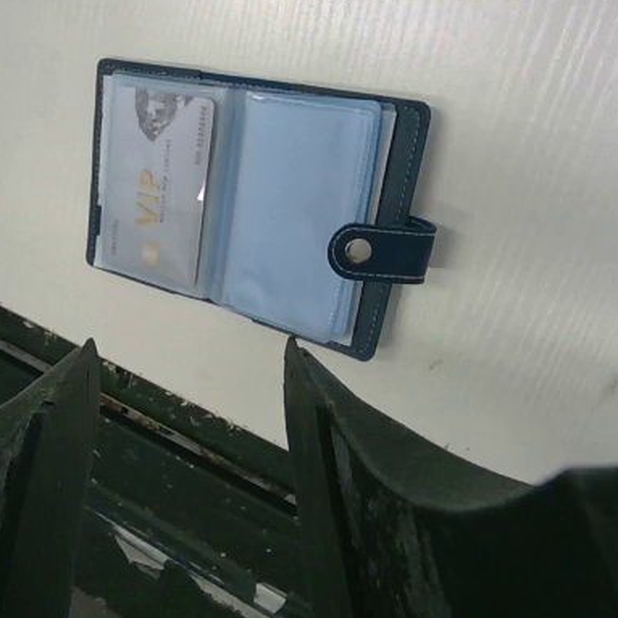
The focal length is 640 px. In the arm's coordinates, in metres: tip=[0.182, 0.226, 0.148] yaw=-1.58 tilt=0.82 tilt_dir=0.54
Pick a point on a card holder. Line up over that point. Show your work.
Card holder: pixel (252, 197)
Where the gripper would land: (350, 273)
Error right in the image ≈ -0.044 m
Error up in the image ≈ 0.029 m
Image right, in the arm's axes = (cos(yaw), sin(yaw)) = (cos(-1.58), sin(-1.58)) = (-0.009, -1.000)
Image up, in the arm's axes = (-sin(yaw), cos(yaw)) = (1.000, -0.009)
Move = error right × image right + error up × image up = -0.044 × (-0.009, -1.000) + 0.029 × (1.000, -0.009) = (0.029, 0.044) m
Goal = tip + move = (0.182, 0.226) + (0.029, 0.044) = (0.211, 0.270) m
Length of the move = √(0.029² + 0.044²) = 0.053 m
Lined up already (within 0.02 m)? 0.053 ≥ 0.02, so no
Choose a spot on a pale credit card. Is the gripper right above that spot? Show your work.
Pale credit card: pixel (158, 141)
Where the gripper would land: (350, 273)
Error right in the image ≈ -0.090 m
Error up in the image ≈ 0.053 m
Image right, in the arm's axes = (cos(yaw), sin(yaw)) = (cos(-1.58), sin(-1.58)) = (-0.009, -1.000)
Image up, in the arm's axes = (-sin(yaw), cos(yaw)) = (1.000, -0.009)
Move = error right × image right + error up × image up = -0.090 × (-0.009, -1.000) + 0.053 × (1.000, -0.009) = (0.054, 0.090) m
Goal = tip + move = (0.182, 0.226) + (0.054, 0.090) = (0.236, 0.316) m
Length of the move = √(0.054² + 0.090²) = 0.105 m
Lined up (within 0.02 m)? 0.105 ≥ 0.02, so no
